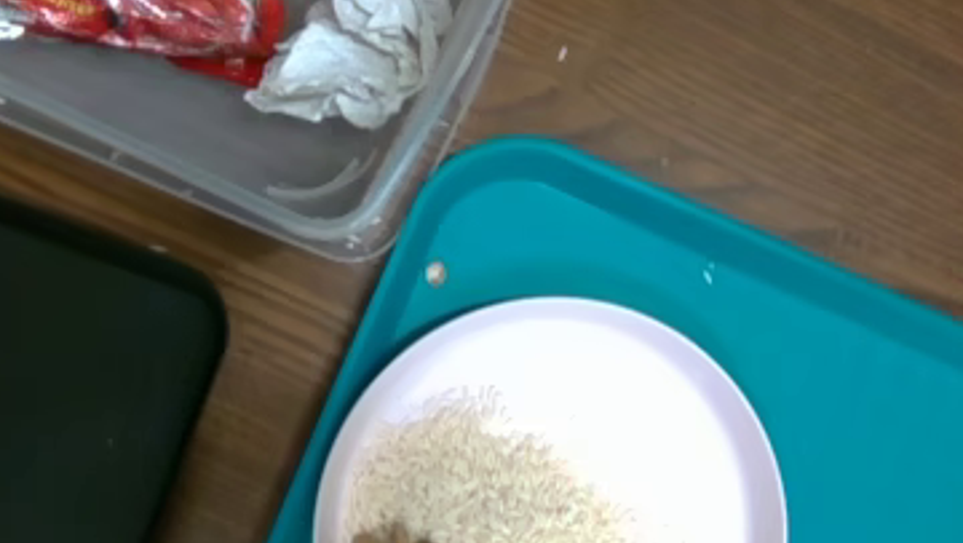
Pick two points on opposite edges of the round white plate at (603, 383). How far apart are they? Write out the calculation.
True span: about 18.5 cm
Opposite edges: (316, 538), (785, 538)
Span in the image = 785 - 316 = 469 px
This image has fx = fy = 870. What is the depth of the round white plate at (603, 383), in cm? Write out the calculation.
Depth = focal length * true span / span in the image = 870 * 18.5 / 469 = 34.3 cm
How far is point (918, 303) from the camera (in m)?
0.36
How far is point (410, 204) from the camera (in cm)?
34.8
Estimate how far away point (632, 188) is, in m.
0.35
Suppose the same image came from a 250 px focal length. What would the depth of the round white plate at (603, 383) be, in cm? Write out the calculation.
Depth = focal length * true span / span in the image = 250 * 18.5 / 469 = 9.9 cm
